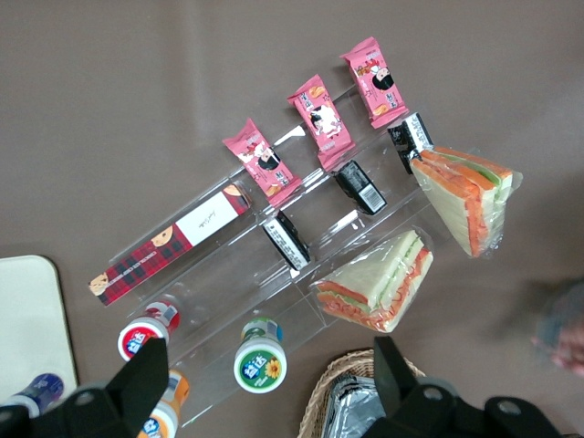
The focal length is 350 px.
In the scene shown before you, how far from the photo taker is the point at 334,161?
0.526 metres

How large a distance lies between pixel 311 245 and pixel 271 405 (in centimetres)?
29.2

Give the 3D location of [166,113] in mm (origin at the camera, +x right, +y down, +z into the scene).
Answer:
(-205, -168, 555)

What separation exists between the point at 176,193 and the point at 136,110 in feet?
0.472

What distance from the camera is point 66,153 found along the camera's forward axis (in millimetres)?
550

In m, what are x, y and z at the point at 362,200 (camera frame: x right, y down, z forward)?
(0.084, -0.024, 0.445)

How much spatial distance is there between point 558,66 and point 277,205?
1.743ft

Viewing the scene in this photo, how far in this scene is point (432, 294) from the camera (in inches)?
24.17

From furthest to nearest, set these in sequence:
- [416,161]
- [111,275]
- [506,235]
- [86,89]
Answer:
1. [506,235]
2. [86,89]
3. [111,275]
4. [416,161]

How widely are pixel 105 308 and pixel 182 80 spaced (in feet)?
1.287

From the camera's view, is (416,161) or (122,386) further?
(416,161)

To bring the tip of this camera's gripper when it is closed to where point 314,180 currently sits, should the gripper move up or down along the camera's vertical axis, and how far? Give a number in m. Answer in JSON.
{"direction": "up", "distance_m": 0.117}

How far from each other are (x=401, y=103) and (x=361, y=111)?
7.4cm

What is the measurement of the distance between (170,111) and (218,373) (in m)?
0.441

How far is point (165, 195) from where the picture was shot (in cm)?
56.7

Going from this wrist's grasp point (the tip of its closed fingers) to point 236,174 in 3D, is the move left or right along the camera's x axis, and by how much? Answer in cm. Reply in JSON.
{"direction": "left", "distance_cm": 8.6}

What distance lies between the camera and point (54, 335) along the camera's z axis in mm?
570

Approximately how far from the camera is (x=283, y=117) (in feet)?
1.863

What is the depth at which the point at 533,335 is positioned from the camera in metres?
0.634

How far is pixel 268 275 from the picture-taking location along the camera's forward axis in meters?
0.588

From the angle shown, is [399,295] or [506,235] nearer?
[399,295]

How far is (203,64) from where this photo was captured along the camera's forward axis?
55.2 centimetres

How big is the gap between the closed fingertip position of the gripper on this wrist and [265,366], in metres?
0.230

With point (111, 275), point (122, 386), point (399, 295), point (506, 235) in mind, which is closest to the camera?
point (122, 386)

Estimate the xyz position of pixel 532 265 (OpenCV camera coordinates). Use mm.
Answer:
(422, 83, 622)

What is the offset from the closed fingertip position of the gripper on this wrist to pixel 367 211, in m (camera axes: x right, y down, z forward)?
(0.102, -0.064, 0.300)

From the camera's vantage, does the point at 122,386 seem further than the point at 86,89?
No
